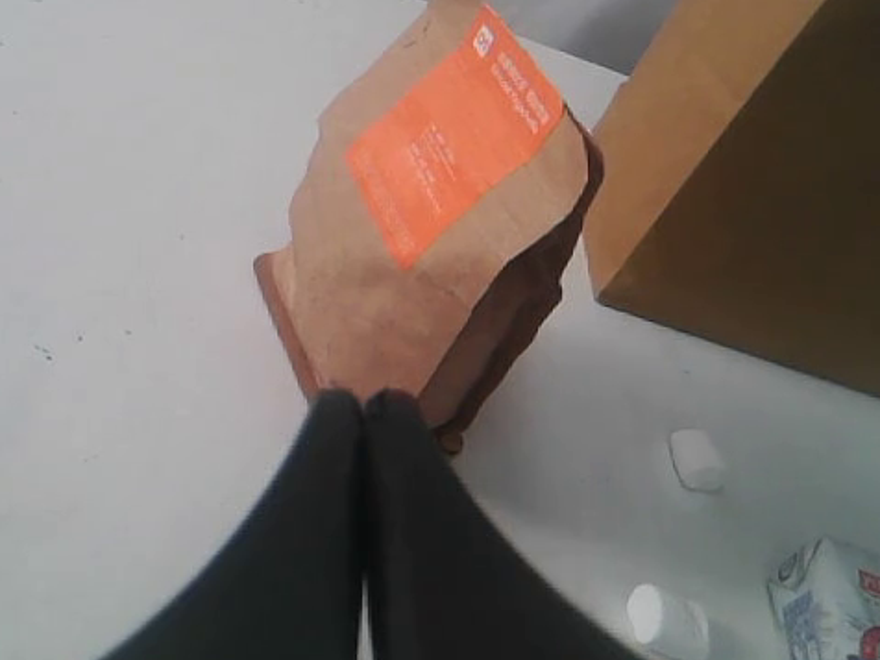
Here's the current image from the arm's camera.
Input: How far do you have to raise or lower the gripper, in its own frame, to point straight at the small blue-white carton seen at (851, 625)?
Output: down 21.4 cm
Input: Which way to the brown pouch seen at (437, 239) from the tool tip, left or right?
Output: right
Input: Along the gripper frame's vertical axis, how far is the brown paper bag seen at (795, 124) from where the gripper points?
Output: down 3.8 cm
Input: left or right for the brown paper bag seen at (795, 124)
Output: right
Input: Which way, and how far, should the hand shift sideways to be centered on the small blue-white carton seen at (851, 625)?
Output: right 20.0 cm
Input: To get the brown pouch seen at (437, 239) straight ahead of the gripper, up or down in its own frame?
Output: down
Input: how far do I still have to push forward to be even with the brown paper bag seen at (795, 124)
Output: roughly 30.8 cm
